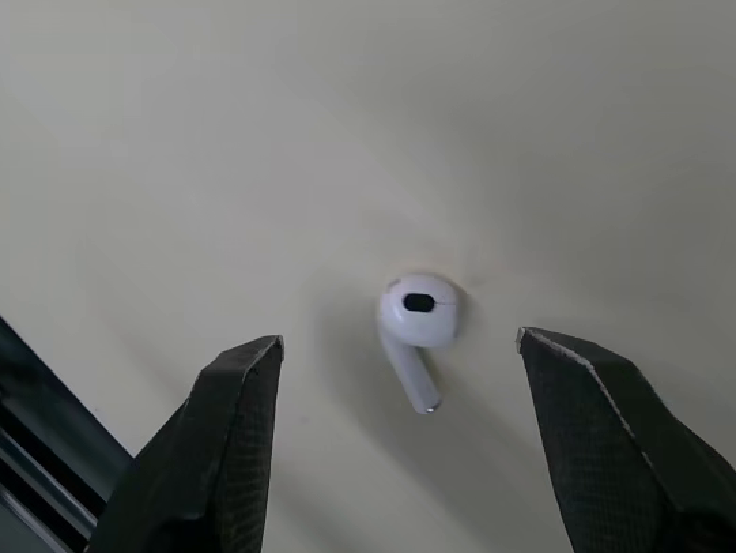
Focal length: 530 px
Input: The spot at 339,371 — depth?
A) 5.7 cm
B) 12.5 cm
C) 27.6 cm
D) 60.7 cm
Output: B
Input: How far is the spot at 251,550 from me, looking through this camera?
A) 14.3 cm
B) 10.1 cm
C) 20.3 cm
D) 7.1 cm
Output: D
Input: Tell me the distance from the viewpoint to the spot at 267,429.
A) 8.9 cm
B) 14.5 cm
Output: A
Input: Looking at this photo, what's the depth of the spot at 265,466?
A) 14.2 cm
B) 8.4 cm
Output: B
